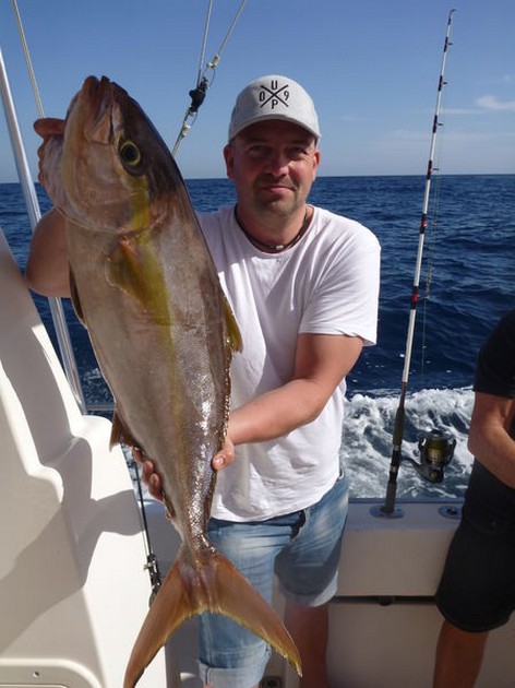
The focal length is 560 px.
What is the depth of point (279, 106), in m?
0.967
